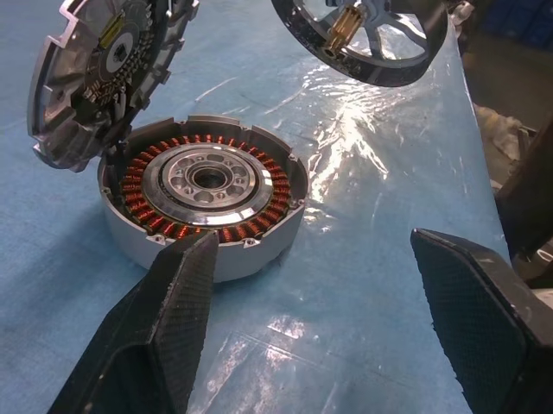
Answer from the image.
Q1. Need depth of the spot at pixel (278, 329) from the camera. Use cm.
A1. 13.8 cm

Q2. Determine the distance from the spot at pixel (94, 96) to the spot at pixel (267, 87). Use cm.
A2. 20.3 cm

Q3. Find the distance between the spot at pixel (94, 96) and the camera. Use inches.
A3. 4.4 in

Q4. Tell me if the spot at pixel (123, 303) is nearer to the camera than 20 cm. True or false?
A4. true

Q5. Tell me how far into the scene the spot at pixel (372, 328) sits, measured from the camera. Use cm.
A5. 14.5 cm

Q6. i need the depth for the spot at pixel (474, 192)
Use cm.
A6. 23.0 cm

